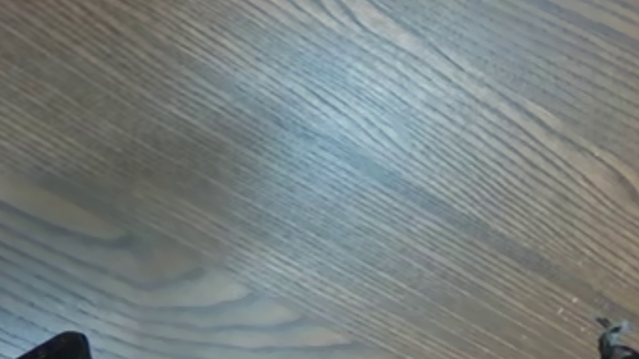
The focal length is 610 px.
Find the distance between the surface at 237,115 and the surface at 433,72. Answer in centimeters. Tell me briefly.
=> The estimated distance from the surface at 433,72 to the surface at 237,115 is 10.6 cm.
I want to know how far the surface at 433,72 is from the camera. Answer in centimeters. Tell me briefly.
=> The surface at 433,72 lies at roughly 32.4 cm from the camera.
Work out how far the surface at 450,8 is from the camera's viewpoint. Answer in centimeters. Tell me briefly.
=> From where the picture was taken, the surface at 450,8 is about 32.1 cm away.
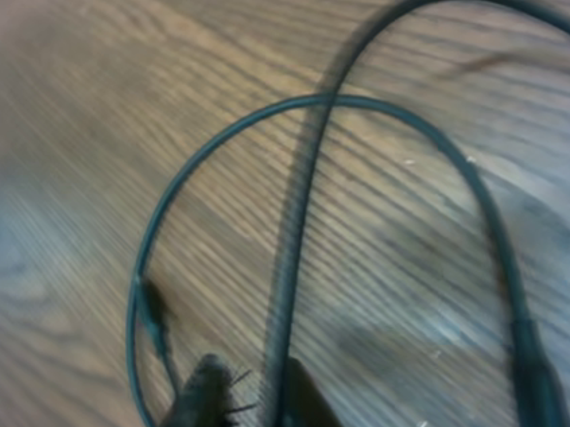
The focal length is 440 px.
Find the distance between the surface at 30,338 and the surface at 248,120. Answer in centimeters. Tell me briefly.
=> The estimated distance from the surface at 248,120 to the surface at 30,338 is 16.7 cm.
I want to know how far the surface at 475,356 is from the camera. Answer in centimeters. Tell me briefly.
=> The surface at 475,356 lies at roughly 13.8 cm from the camera.
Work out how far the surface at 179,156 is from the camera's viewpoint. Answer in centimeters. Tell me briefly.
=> From where the picture was taken, the surface at 179,156 is about 20.3 cm away.
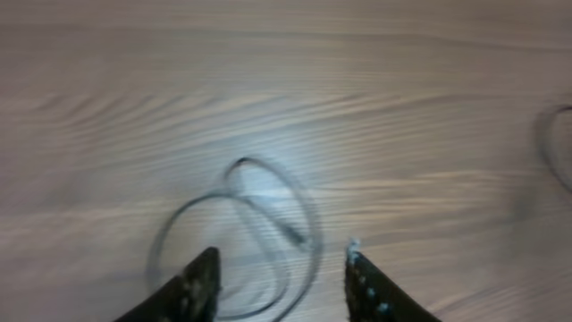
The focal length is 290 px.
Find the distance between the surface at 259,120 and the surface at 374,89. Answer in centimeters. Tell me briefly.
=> The estimated distance from the surface at 374,89 to the surface at 259,120 is 17.4 cm.
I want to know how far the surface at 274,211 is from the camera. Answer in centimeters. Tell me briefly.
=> The surface at 274,211 lies at roughly 34.6 cm from the camera.
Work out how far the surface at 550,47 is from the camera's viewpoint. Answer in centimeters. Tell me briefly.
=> From where the picture was taken, the surface at 550,47 is about 51.9 cm away.
